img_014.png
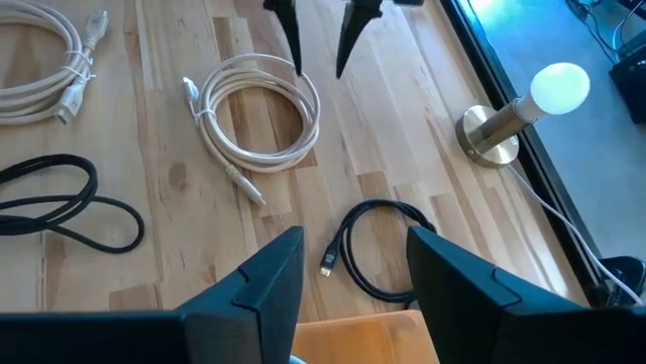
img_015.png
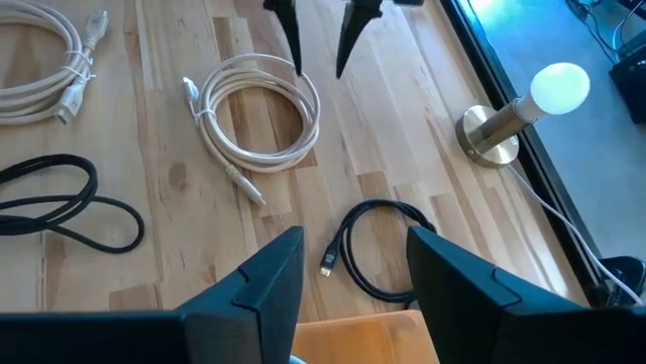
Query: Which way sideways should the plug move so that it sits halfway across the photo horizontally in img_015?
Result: right
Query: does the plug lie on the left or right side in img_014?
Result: left
